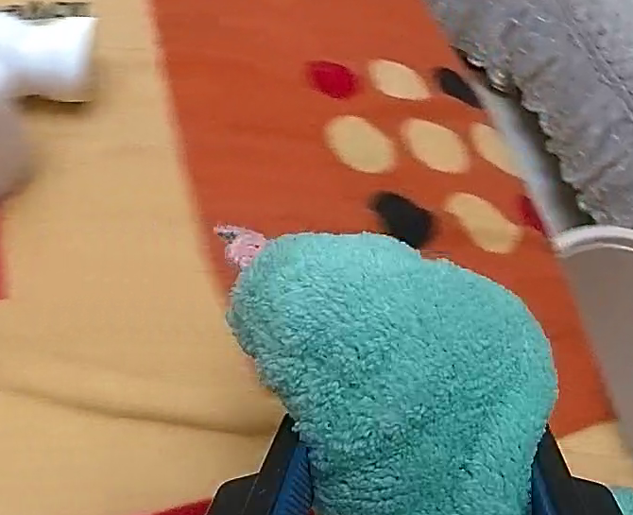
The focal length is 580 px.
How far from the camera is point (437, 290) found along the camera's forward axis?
107 mm

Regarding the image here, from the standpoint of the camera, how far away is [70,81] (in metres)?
0.23

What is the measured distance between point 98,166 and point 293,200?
0.09 metres

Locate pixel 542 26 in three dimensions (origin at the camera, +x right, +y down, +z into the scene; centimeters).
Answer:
(43.5, -47.1, 104.0)

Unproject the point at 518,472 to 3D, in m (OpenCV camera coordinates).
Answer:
(0.036, 0.039, 0.095)

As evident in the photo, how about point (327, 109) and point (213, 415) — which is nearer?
point (213, 415)

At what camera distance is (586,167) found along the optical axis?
0.92 m

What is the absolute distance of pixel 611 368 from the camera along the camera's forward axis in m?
0.49

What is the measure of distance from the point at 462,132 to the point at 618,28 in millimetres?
785

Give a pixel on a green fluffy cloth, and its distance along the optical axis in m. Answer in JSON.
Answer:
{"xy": [403, 376], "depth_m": 0.099}

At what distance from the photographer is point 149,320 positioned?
0.670 ft

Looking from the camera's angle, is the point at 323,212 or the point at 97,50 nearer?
the point at 323,212

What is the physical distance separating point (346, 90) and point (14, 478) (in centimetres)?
23.9

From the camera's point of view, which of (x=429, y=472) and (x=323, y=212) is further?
(x=323, y=212)

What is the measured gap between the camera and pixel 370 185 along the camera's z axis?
10.40 inches

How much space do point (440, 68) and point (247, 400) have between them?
0.23 m

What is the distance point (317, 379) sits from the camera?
10.3cm

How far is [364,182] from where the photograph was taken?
0.868 feet
